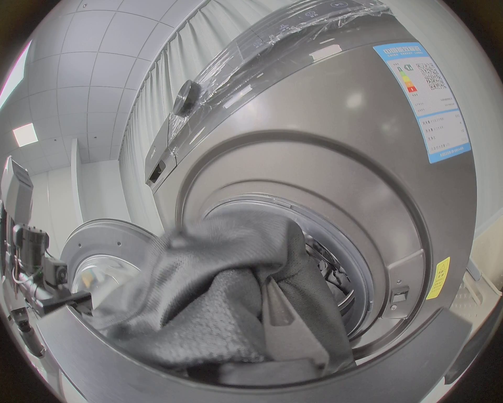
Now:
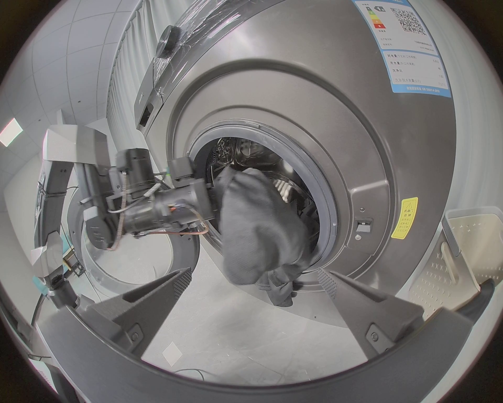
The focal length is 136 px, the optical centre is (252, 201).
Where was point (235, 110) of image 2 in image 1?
[259, 184]
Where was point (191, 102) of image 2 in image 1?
[208, 169]
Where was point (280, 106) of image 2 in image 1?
[312, 183]
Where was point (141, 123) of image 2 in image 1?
[151, 179]
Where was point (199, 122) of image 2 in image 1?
[215, 192]
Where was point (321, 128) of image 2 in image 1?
[358, 207]
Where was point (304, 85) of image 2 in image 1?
[340, 160]
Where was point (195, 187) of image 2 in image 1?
moved
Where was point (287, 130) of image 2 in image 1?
[320, 209]
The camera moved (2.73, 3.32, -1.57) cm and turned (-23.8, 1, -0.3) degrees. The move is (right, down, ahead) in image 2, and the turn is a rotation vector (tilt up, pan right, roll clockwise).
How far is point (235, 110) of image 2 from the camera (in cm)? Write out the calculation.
Match in image 1: (259, 184)
Lens distortion: too large to triangulate
Depth ≈ 15.4 cm
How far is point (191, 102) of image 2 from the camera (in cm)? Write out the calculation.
Match in image 1: (208, 169)
Lens distortion: too large to triangulate
Depth ≈ 17.8 cm
